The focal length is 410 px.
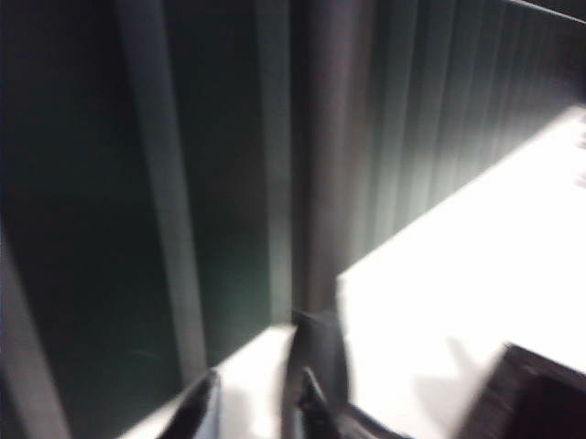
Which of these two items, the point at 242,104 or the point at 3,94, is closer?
the point at 3,94

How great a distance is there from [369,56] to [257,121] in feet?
0.391

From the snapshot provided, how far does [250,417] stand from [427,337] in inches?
7.42

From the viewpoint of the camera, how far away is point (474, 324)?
420 mm

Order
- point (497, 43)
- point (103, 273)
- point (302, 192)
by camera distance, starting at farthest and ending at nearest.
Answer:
point (497, 43) → point (302, 192) → point (103, 273)

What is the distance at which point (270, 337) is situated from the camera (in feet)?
1.042

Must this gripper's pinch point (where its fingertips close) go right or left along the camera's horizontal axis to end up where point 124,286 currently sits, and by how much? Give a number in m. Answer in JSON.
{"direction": "left", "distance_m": 0.076}

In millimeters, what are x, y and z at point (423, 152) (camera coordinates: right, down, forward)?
(130, -73, 443)

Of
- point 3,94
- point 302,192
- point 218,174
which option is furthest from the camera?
point 302,192

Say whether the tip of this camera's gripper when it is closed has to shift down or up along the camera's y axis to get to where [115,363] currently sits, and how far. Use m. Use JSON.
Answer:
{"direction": "down", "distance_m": 0.033}

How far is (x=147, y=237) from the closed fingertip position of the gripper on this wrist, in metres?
0.132

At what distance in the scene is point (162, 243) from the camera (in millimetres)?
213

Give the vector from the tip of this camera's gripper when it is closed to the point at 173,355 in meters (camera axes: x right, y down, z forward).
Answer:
(-0.063, 0.039, 0.142)

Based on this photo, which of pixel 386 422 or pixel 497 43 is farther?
pixel 497 43

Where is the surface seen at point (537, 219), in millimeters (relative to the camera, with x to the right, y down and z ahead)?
(375, -1, 661)

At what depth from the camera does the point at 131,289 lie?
20.5 centimetres

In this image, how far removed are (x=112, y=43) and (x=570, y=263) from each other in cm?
57.3

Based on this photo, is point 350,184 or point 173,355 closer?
point 173,355

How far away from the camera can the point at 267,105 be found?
9.77 inches

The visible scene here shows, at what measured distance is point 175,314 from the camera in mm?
231

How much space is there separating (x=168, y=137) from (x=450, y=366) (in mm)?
306

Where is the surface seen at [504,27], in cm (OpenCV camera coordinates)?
(24.5, -23.3, 50.3)

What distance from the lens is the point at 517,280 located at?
49.7 centimetres

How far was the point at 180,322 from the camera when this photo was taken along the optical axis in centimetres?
23.6

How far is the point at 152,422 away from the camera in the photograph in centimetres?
23.8

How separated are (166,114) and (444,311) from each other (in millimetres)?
355

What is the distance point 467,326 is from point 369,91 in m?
0.252
